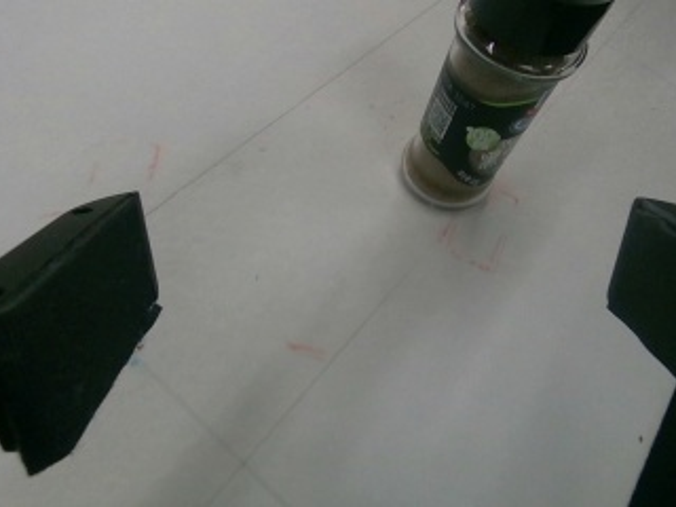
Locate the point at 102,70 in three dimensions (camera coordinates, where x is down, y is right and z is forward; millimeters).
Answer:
(-85, -109, 215)

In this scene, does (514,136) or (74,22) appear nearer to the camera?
(514,136)

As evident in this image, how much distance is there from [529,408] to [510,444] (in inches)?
0.61

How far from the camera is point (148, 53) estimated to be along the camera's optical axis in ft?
0.734

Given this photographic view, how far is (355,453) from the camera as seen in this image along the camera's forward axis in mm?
150

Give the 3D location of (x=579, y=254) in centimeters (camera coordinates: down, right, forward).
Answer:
(0.0, 10.7, 19.8)

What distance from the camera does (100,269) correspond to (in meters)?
0.074

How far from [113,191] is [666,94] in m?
0.298

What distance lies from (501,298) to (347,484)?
9.2 cm

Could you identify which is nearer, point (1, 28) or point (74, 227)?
point (74, 227)

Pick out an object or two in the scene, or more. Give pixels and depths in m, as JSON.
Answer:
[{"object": "jar", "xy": [482, 104], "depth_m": 0.149}]

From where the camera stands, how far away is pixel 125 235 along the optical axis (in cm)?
8.0

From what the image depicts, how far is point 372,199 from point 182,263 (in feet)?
0.268

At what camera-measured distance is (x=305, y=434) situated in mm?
151

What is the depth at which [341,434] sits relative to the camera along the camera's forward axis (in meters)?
0.152

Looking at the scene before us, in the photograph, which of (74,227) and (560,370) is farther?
(560,370)

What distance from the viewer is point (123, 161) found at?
19.3 centimetres

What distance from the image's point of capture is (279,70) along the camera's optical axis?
0.229 meters
